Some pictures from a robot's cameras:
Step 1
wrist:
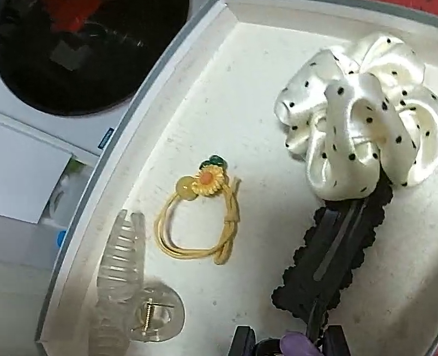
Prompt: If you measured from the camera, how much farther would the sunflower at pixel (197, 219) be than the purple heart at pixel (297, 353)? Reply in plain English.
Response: About 9.1 centimeters further away.

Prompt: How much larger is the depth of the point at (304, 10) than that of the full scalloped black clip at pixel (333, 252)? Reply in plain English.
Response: 4.7 centimeters.

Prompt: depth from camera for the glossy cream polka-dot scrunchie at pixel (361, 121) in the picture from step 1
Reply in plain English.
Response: 9.5 centimeters from the camera.

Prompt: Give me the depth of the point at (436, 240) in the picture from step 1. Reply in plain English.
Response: Its depth is about 11.7 centimeters.

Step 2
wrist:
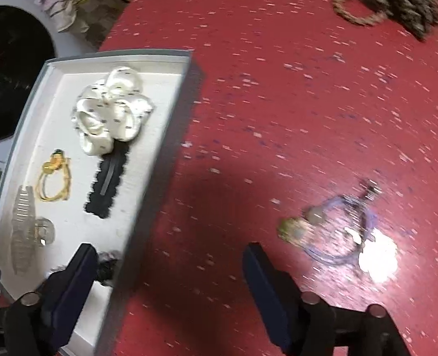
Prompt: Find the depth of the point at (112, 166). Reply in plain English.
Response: Close to 21.1 centimeters.

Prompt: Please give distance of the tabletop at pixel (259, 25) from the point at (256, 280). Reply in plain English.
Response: My estimate is 22.3 centimeters.

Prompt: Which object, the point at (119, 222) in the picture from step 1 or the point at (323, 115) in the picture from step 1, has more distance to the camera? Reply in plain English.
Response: That's the point at (119, 222) in the picture from step 1.

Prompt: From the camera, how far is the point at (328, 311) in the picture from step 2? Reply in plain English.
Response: It's about 7.2 centimeters away.

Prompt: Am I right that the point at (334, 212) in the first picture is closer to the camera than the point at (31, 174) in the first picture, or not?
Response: yep

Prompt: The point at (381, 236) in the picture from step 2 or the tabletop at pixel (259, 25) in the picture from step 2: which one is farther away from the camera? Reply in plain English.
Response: It would be the tabletop at pixel (259, 25) in the picture from step 2.

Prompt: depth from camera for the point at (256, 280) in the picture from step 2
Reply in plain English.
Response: Roughly 9.6 centimeters.

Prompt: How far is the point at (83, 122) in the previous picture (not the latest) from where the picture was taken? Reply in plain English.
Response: That's 83.3 centimeters.

